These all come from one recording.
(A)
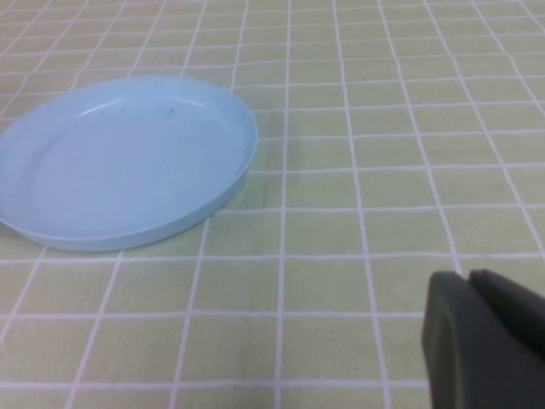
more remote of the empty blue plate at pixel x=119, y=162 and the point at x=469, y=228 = the empty blue plate at pixel x=119, y=162
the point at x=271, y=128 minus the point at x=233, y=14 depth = -20.5 cm
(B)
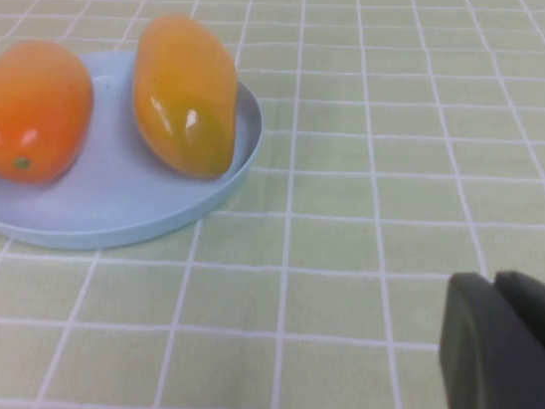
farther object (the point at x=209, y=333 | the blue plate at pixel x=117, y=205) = the blue plate at pixel x=117, y=205
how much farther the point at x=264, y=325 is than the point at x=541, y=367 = 20.8 cm
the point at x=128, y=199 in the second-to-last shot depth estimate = 37.2 cm
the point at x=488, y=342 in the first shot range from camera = 8.6 cm
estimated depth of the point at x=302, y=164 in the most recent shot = 39.9 cm
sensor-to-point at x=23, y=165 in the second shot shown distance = 33.9 cm
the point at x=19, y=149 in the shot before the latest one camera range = 41.3 cm
